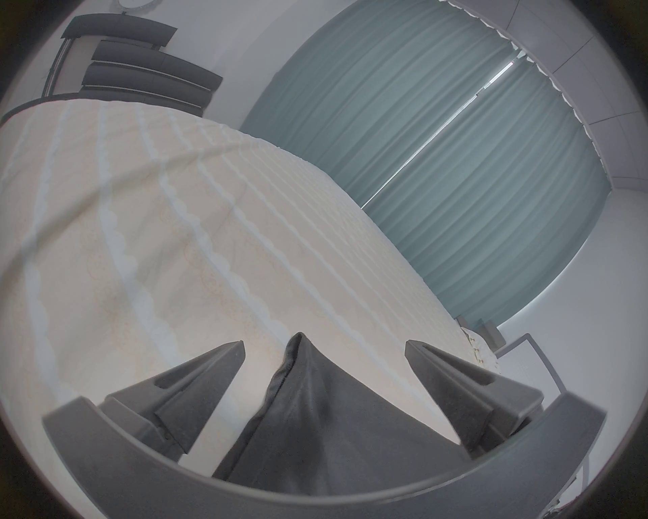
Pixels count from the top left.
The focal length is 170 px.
How far is the surface at (295, 133) to the surface at (346, 225)?
A: 120 in B: 26 in C: 56 in
C: 56 in
whats closer to the camera the surface at (217, 223) or the surface at (346, 225)
A: the surface at (217, 223) B: the surface at (346, 225)
A: the surface at (217, 223)
Could you estimate how far the surface at (295, 133) is from the camera?
A: 29 in B: 15 in C: 8 in D: 56 in
D: 56 in
If I'm looking through this camera, how far away is the surface at (190, 141)?
A: 16 in B: 9 in C: 27 in
B: 9 in
How far back from the lens is the surface at (437, 146)?
A: 40 in B: 66 in
A: 40 in
Compute the depth of the surface at (291, 124) in camera coordinates.
A: 103 in B: 55 in
B: 55 in
Range to the surface at (458, 376)?
A: 4 in B: 2 in C: 1 in
B: 2 in
Straight-line distance, the surface at (458, 376) to the surface at (217, 223)?
A: 9 in B: 3 in C: 5 in
A: 9 in
